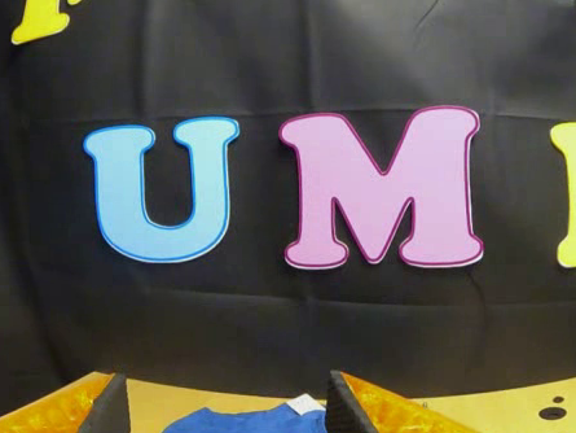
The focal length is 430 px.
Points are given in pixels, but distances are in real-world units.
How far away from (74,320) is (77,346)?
81 millimetres

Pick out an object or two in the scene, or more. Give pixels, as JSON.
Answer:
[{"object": "wooden table", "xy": [553, 425]}]

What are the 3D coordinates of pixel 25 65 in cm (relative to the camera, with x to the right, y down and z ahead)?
(-61.8, -41.5, 78.7)

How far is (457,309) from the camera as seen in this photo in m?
0.724

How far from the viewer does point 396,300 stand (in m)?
0.743

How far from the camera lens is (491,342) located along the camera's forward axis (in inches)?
28.23

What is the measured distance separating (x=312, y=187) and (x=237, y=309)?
1.002ft

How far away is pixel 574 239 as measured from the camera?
0.677 m

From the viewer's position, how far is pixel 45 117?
2.622ft

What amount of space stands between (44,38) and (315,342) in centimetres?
99.3

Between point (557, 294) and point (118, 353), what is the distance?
960 mm

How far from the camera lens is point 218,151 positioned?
2.574ft

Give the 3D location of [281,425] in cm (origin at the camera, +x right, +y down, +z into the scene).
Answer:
(0.4, 43.0, 66.7)

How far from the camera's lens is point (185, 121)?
0.795 metres

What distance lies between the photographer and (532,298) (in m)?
0.696
